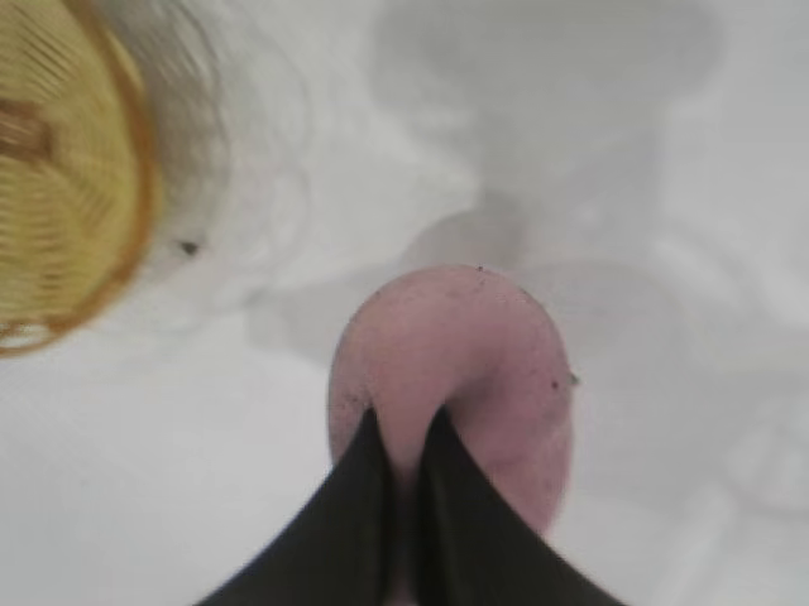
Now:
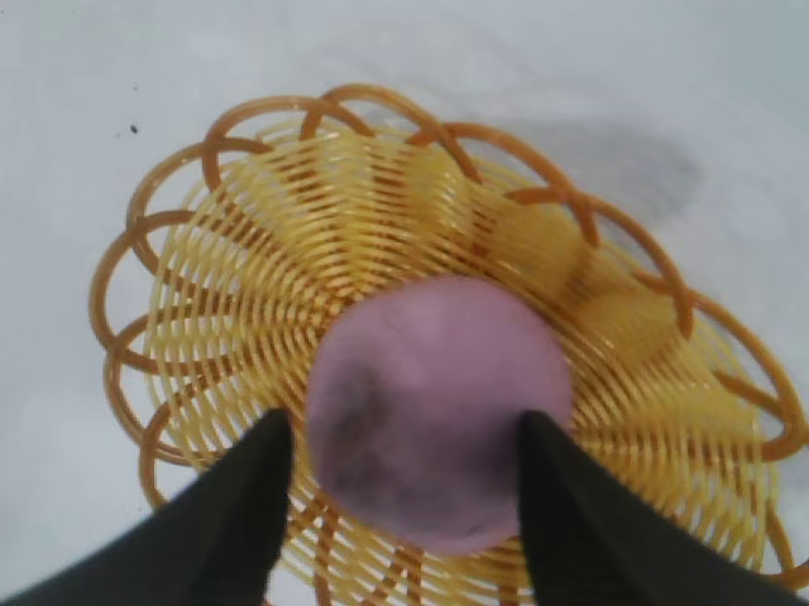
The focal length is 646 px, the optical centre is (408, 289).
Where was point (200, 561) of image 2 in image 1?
on the gripper
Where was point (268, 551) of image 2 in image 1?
on the gripper
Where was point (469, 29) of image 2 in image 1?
out of view
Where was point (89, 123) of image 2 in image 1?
out of view
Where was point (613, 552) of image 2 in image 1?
on the gripper
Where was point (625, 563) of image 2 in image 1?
on the gripper
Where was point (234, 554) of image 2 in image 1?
on the gripper
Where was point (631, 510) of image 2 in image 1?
on the gripper
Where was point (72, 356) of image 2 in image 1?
out of view
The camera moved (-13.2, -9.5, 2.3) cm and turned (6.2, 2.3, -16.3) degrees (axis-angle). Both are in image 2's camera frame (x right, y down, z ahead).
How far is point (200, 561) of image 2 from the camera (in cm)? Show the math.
Match in image 1: it moves with the camera, so can't triangulate
Estimated depth ≈ 7.2 cm
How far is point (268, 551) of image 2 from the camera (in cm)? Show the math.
Match in image 1: it moves with the camera, so can't triangulate
Estimated depth ≈ 10.2 cm
